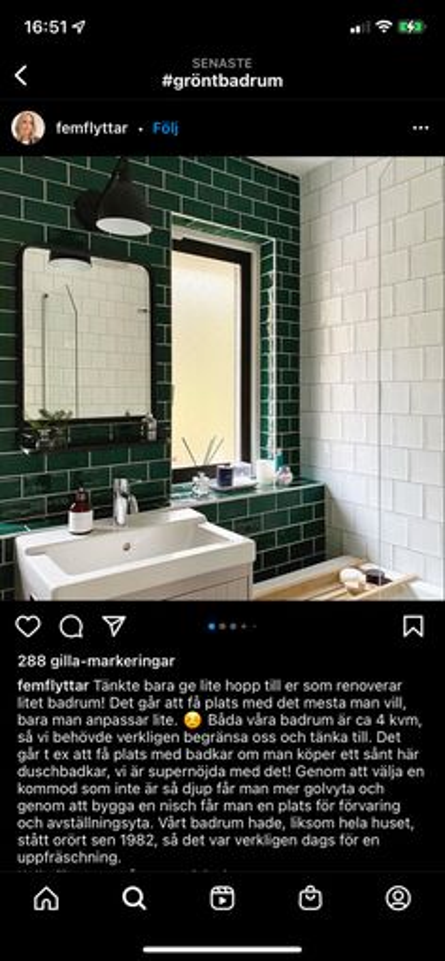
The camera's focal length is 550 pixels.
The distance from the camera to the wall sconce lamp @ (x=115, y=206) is 163.8 centimetres.
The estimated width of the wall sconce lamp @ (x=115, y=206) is 21.6 centimetres.
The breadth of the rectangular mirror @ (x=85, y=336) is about 43.1 centimetres.
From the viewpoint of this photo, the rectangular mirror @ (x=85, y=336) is 185.7 centimetres away.
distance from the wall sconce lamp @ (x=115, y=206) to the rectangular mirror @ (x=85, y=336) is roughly 42.2 centimetres
